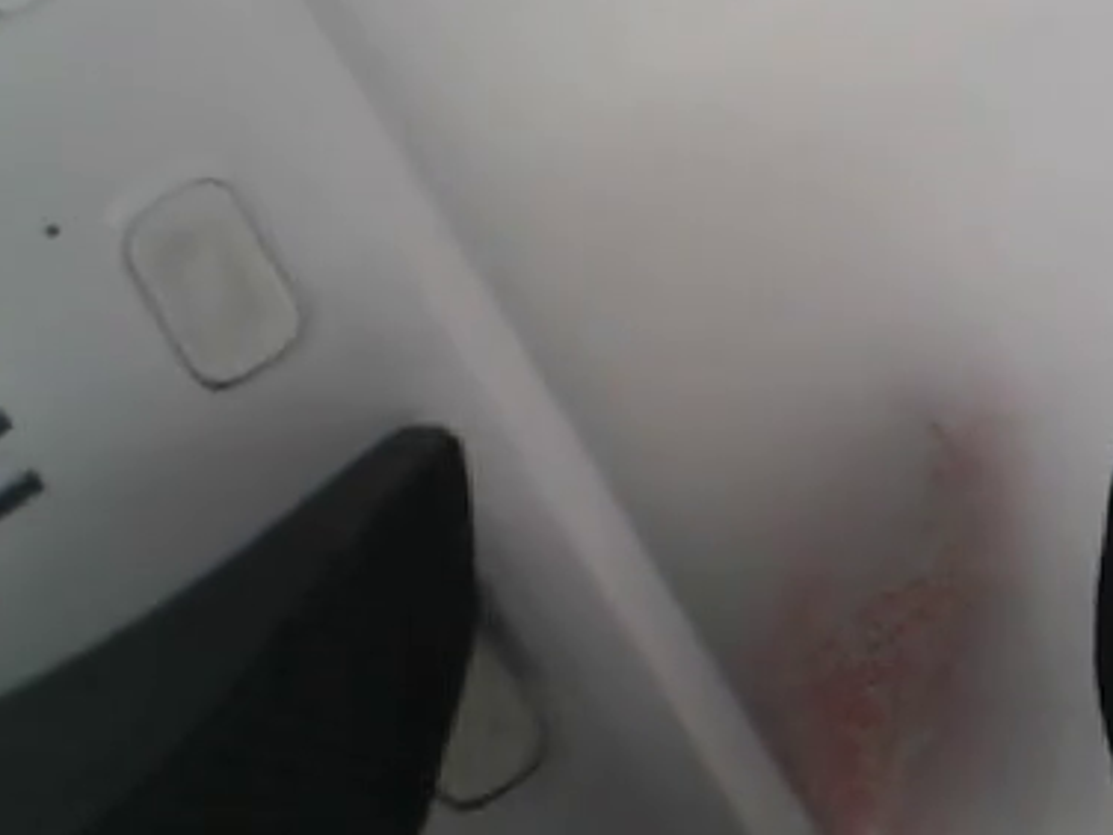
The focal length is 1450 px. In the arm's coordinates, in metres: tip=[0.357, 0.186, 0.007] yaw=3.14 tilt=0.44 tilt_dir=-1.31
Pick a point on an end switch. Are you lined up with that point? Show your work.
End switch: at (492, 726)
Where the gripper would land: (805, 574)
Offset right in the image ≈ -0.025 m
Offset up in the image ≈ -0.010 m
Image right, in the arm's axes = (cos(yaw), sin(yaw)) = (cos(3.14), sin(3.14)) = (-1.000, 0.002)
Image up, in the arm's axes = (-sin(yaw), cos(yaw)) = (-0.002, -1.000)
Move = offset right × image right + offset up × image up = -0.025 × (-1.000, 0.002) + (-0.010) × (-0.002, -1.000) = (0.025, 0.010) m
Goal = tip + move = (0.357, 0.186) + (0.025, 0.010) = (0.382, 0.196) m
Length of the move = √(0.025² + 0.010²) = 0.027 m
Lined up (within 0.02 m)? 0.027 ≥ 0.02, so no
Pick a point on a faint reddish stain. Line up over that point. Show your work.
Faint reddish stain: at (877, 661)
Where the gripper would land: (805, 574)
Offset right in the image ≈ 0.007 m
Offset up in the image ≈ -0.008 m
Image right, in the arm's axes = (cos(yaw), sin(yaw)) = (cos(3.14), sin(3.14)) = (-1.000, 0.002)
Image up, in the arm's axes = (-sin(yaw), cos(yaw)) = (-0.002, -1.000)
Move = offset right × image right + offset up × image up = 0.007 × (-1.000, 0.002) + (-0.008) × (-0.002, -1.000) = (-0.007, 0.008) m
Goal = tip + move = (0.357, 0.186) + (-0.007, 0.008) = (0.350, 0.194) m
Length of the move = √((-0.007)² + 0.008²) = 0.011 m
Already lined up (within 0.02 m)? 0.011 < 0.02, so yes
